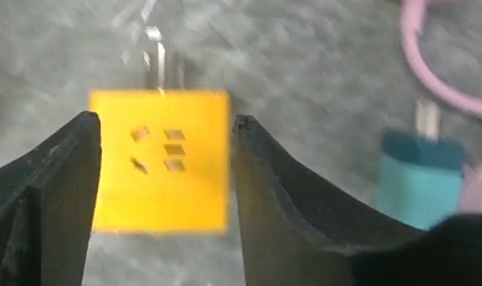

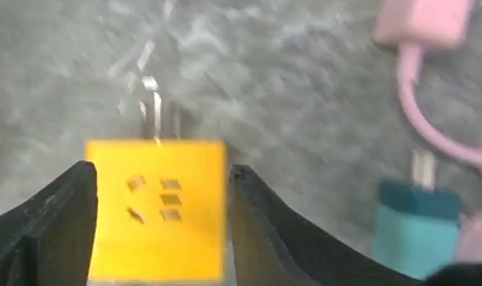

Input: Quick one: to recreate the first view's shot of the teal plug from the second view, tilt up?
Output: no
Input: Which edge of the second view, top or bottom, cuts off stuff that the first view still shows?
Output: bottom
